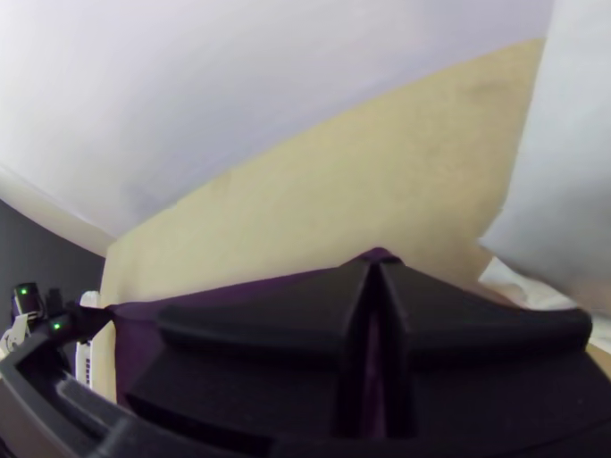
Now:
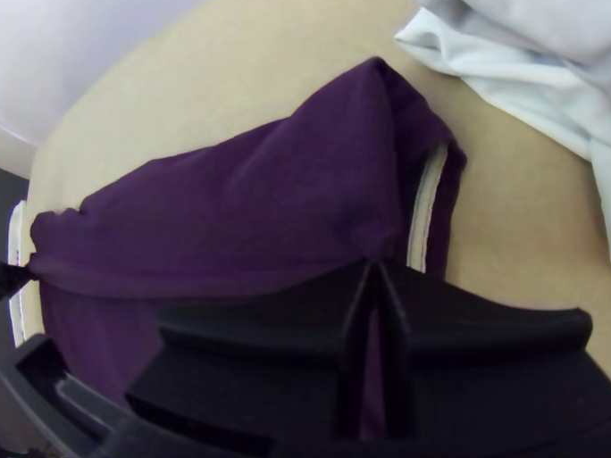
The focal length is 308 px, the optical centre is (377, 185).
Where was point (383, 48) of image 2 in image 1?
[453, 267]
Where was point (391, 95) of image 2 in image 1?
hidden
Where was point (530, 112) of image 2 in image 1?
[598, 347]
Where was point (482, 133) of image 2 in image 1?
hidden
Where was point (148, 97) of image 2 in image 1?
[214, 262]
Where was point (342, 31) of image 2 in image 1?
[408, 238]
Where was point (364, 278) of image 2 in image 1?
on the gripper
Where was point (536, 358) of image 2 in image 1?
on the gripper
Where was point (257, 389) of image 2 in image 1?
on the gripper
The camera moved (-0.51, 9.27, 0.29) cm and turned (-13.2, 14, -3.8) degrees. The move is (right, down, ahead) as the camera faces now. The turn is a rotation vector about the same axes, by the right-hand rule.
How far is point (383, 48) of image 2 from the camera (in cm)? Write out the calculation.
Match in image 1: (453, 267)
Lens distortion: too large to triangulate
Estimated depth ~ 17.7 cm
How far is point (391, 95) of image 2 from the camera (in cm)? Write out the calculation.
Match in image 1: hidden, so can't triangulate
Estimated depth ~ 14.3 cm
